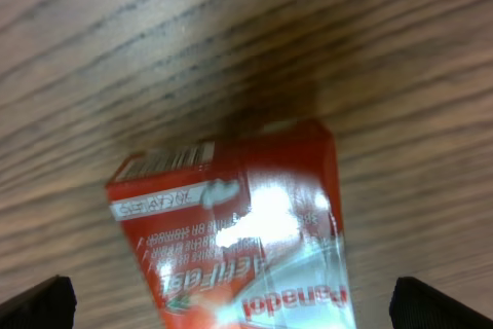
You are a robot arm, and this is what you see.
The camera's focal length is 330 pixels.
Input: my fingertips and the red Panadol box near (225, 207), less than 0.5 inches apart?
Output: no
